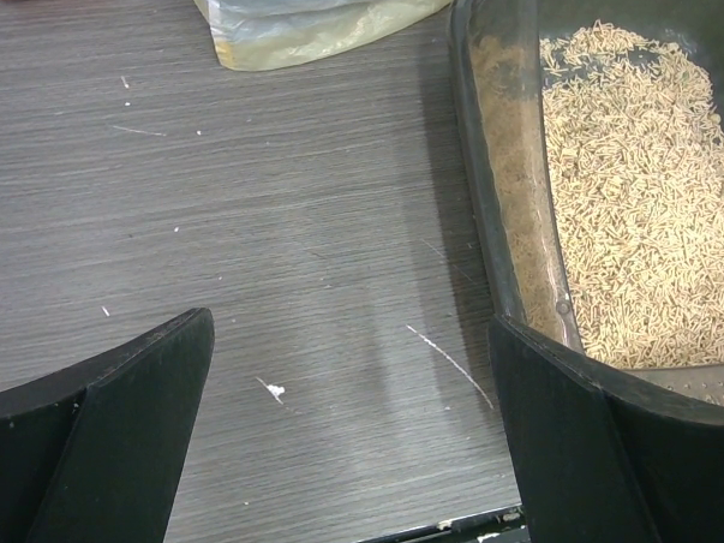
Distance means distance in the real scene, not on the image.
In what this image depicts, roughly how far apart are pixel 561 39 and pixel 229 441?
0.39 m

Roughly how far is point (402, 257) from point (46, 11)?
0.32m

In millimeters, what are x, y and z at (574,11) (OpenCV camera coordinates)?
(171, -209, 373)

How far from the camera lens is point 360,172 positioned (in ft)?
1.10

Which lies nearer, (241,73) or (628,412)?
(628,412)

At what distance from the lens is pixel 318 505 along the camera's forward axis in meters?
0.29

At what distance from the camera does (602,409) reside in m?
0.08

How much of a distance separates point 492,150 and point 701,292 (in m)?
0.19

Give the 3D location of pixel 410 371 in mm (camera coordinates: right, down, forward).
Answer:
(32, 66, 312)

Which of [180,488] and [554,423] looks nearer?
[554,423]

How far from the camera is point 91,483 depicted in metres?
0.08

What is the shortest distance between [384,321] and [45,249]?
0.23m

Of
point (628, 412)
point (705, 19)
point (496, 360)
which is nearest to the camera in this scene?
point (628, 412)

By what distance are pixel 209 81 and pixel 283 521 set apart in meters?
0.30

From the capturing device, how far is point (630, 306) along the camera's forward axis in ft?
1.03

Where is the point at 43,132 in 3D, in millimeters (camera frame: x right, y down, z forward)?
(-221, -96, 318)

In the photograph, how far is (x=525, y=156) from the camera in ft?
0.83

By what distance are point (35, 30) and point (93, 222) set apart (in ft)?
0.51

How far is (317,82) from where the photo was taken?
1.142ft

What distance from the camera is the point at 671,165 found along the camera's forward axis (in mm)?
349

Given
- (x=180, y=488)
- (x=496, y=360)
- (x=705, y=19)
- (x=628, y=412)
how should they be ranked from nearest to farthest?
(x=628, y=412) → (x=496, y=360) → (x=180, y=488) → (x=705, y=19)

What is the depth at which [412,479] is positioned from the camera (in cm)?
29.8

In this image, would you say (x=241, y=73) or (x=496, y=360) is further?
(x=241, y=73)
